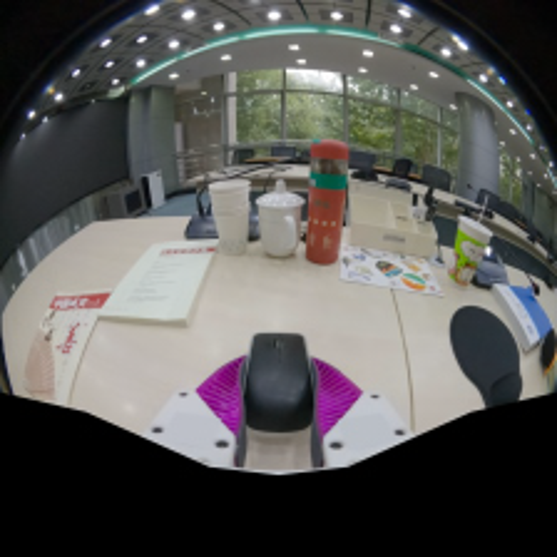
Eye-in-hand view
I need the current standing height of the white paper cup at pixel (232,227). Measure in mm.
86
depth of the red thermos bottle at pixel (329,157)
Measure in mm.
298
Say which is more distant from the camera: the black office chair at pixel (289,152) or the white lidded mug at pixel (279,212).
black office chair
